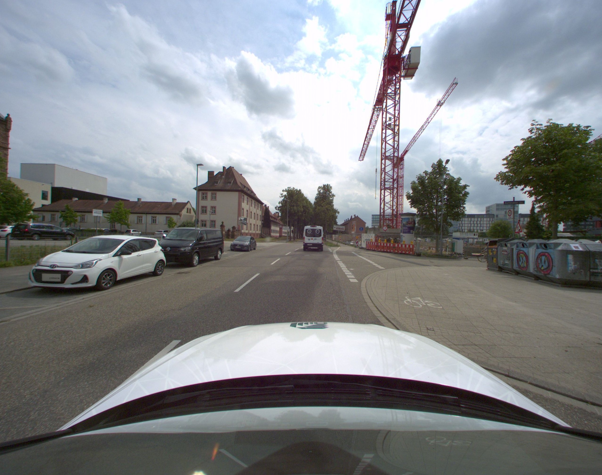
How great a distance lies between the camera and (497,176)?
13.0m

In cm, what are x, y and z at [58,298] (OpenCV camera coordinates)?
(-581, 144, 560)

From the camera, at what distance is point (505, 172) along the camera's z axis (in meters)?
12.6

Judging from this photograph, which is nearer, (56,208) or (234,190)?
(234,190)

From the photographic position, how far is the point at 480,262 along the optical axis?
17.1 m

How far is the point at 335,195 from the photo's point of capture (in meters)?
67.8

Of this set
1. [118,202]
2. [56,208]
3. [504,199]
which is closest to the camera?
[504,199]

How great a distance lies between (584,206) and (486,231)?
5308 centimetres

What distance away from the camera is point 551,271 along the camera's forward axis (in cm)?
778

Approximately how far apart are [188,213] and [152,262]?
5570cm

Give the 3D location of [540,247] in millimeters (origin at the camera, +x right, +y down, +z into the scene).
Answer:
(9251, 376, 8617)

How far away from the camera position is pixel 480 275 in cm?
974

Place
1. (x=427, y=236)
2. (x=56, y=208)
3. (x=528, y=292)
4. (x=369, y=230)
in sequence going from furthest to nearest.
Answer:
(x=56, y=208), (x=369, y=230), (x=427, y=236), (x=528, y=292)

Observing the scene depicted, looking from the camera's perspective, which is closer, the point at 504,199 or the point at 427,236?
the point at 504,199

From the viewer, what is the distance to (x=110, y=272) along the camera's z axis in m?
6.73

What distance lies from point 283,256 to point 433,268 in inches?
379

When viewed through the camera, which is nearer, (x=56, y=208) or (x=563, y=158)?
(x=563, y=158)

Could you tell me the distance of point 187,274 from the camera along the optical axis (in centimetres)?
893

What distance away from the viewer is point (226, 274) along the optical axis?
9105 millimetres

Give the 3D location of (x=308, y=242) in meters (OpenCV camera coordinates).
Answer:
(0.72, 0.50, 21.89)

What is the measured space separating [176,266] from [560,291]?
14412 mm

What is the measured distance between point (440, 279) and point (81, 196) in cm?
10267

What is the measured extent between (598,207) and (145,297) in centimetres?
1788
